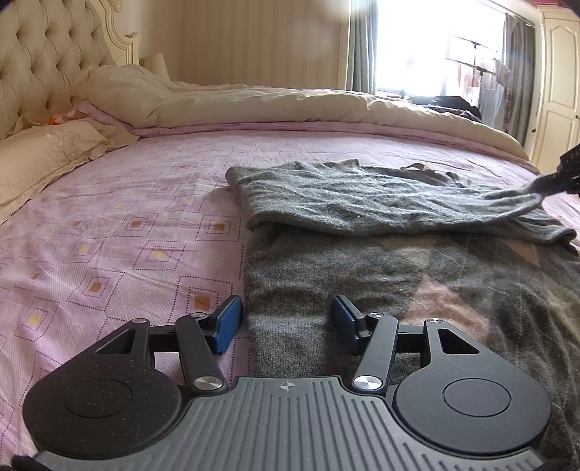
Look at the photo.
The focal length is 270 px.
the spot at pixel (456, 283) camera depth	0.159m
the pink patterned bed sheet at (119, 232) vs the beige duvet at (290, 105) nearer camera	The pink patterned bed sheet
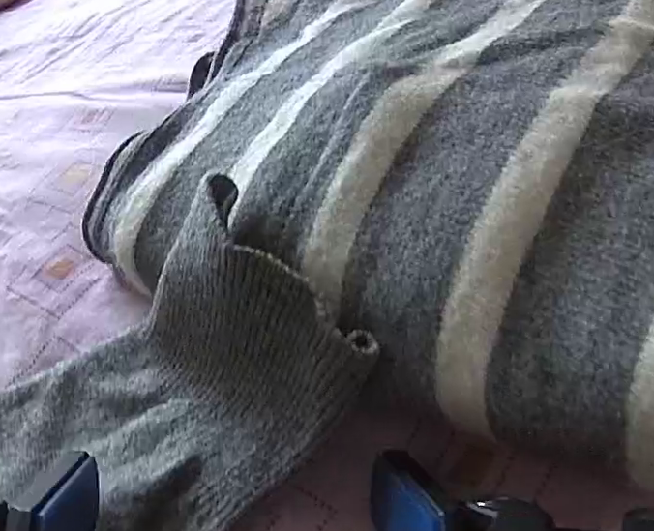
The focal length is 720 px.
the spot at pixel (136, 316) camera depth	0.203m
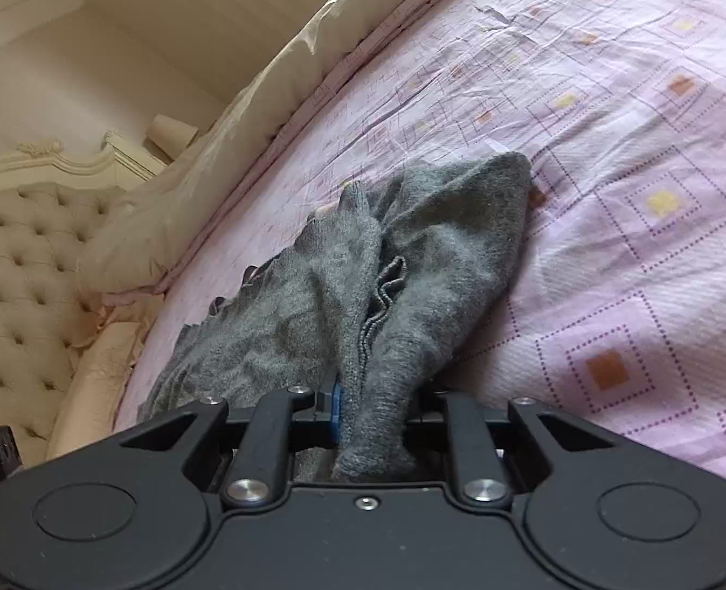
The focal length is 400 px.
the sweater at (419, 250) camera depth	0.146m
